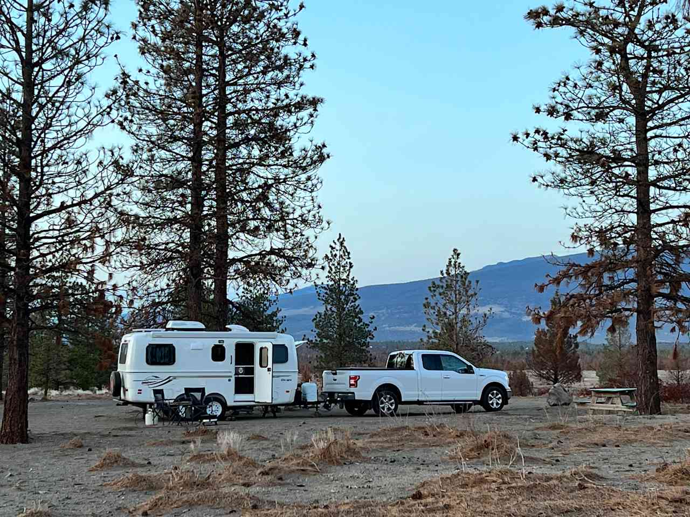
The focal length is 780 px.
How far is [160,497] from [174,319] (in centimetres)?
1793

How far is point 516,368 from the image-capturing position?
4872 centimetres

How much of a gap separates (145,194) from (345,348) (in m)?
14.9

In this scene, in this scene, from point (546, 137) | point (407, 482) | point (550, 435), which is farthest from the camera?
point (546, 137)

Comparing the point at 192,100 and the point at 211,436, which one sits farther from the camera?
the point at 192,100

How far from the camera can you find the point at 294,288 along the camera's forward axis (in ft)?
75.0

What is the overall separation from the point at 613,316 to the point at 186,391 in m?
10.5

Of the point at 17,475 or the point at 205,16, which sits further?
the point at 205,16

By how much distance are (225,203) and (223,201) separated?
8 cm

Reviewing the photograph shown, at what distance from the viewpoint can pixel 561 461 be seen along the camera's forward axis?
402 inches

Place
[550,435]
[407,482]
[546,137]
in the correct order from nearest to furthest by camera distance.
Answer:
[407,482]
[550,435]
[546,137]

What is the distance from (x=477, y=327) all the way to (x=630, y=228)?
1786 cm

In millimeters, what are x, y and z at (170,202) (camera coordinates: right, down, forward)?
(-4796, -1534, 21453)

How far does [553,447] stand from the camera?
11.9 m

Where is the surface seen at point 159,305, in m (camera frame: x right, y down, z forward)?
(-5.22, 1.31, 21.92)

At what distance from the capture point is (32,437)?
50.0ft

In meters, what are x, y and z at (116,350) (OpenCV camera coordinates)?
(-5.50, 2.21, 18.78)

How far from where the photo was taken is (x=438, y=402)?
2022 cm

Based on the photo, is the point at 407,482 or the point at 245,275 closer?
the point at 407,482

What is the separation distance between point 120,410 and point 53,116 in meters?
13.2

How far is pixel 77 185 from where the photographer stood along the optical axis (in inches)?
542

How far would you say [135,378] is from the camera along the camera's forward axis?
1817 cm

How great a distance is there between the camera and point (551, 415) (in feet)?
63.7
